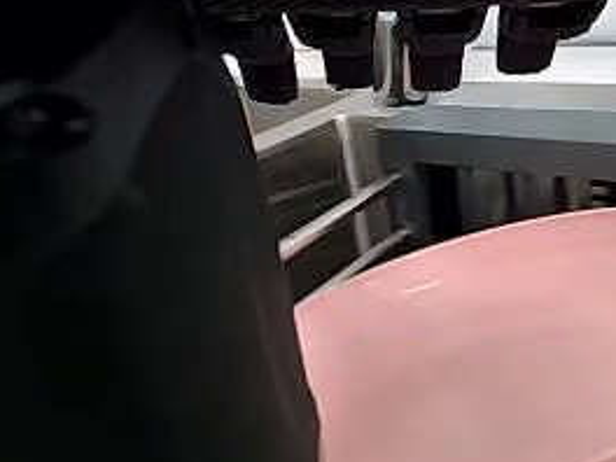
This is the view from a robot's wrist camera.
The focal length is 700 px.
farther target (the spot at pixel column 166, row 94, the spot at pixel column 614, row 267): the spot at pixel column 614, row 267
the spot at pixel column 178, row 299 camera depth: 57 mm
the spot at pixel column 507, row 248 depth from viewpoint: 312 mm
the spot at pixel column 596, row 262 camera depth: 279 mm
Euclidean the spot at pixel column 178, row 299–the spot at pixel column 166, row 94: 16 mm
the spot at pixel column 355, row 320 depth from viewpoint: 312 mm
